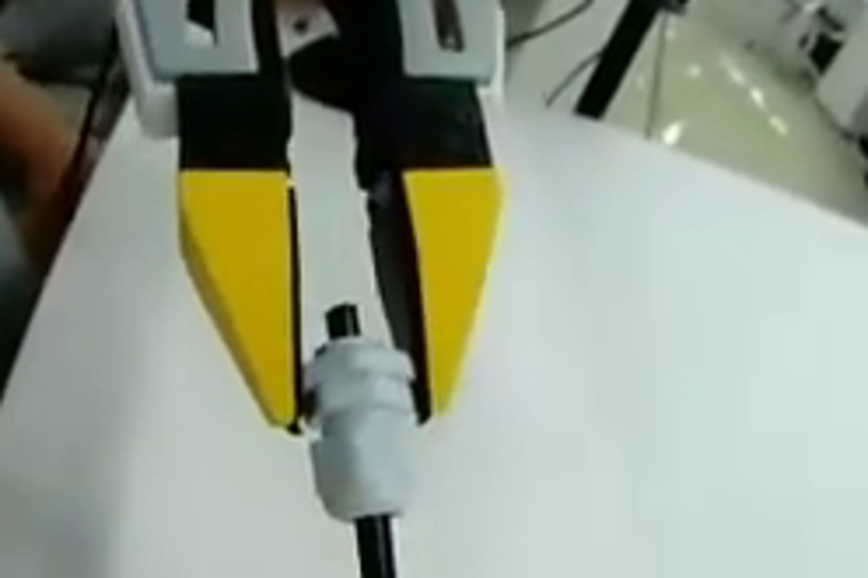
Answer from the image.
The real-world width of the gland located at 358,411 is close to eighteen millimetres.
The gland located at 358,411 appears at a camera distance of one hundred twenty-seven millimetres.
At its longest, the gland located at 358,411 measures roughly thirty-three millimetres.
